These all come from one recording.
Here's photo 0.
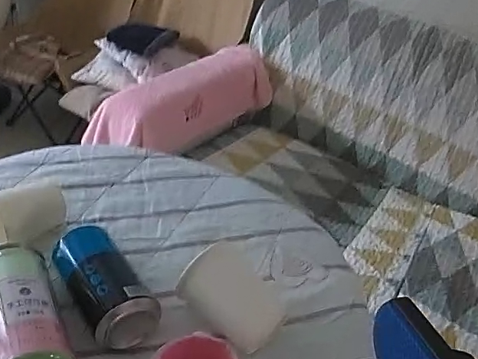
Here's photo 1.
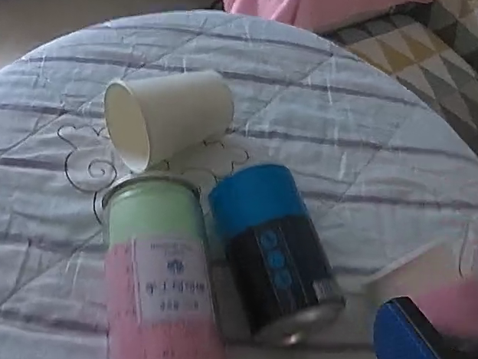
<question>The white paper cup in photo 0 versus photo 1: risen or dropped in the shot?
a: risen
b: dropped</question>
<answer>b</answer>
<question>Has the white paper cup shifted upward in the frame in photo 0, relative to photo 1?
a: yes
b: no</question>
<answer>b</answer>
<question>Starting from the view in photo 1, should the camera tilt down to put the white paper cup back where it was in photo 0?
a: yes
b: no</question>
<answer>b</answer>
